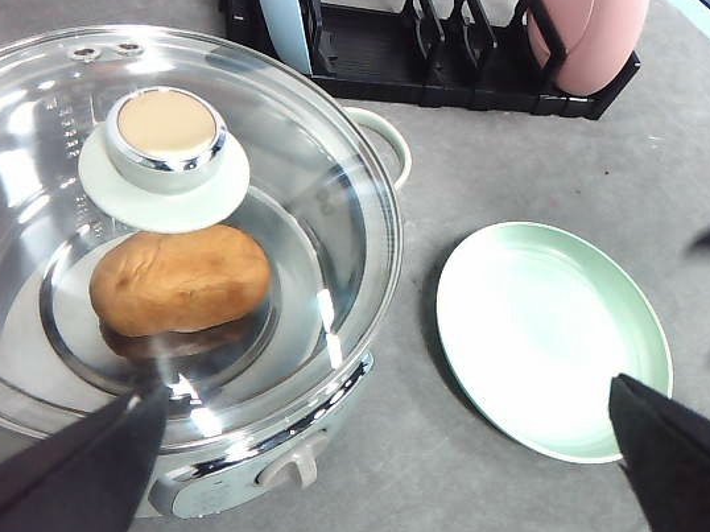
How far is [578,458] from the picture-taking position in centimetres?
41.0

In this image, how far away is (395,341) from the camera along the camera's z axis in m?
0.45

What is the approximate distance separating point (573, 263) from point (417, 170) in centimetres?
16.5

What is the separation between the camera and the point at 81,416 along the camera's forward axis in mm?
252

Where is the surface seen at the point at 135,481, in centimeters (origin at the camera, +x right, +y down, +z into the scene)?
(-3.5, 3.5, 10.2)

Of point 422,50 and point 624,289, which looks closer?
point 624,289

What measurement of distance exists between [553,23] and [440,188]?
216 millimetres

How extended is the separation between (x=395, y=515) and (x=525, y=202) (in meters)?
0.31

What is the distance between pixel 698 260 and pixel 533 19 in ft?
0.99

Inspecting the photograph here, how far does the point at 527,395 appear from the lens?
17.84 inches

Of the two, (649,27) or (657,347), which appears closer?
(657,347)

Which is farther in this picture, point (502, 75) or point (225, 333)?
point (502, 75)

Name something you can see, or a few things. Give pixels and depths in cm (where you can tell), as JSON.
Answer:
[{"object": "steamer", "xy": [176, 276], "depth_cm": 32.5}, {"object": "lid knob", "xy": [164, 139], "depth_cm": 25.1}, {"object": "glass lid", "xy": [316, 185]}]

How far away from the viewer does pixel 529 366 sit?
46.7cm

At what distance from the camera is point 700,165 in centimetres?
66.2

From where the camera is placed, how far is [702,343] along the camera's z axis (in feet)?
1.73

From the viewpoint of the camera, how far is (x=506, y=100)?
2.012 feet

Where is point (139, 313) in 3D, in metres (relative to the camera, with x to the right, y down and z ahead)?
(-0.114, 0.025, 0.328)
